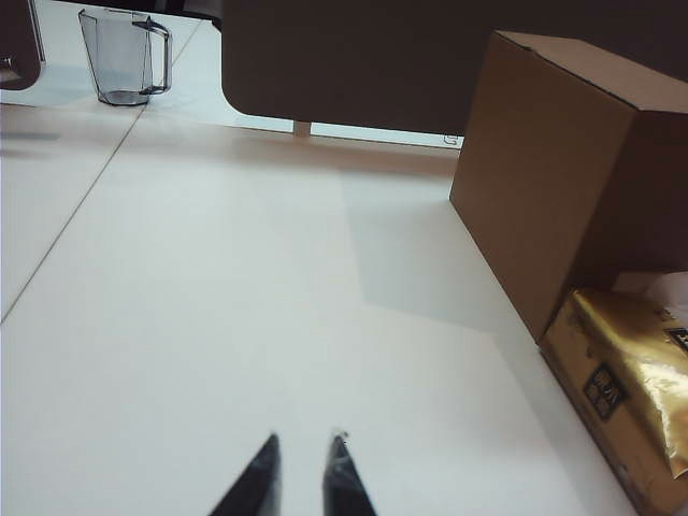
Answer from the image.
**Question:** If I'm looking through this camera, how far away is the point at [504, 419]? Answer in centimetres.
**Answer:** approximately 29.4 cm

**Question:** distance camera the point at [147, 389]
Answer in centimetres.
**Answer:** approximately 27.5 cm

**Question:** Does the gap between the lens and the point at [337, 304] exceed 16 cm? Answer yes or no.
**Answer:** yes

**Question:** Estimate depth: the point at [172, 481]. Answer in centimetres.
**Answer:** approximately 23.3 cm

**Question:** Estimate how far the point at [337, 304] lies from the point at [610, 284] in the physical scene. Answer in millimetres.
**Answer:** approximately 188 mm

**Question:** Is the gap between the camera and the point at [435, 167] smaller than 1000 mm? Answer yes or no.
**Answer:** yes

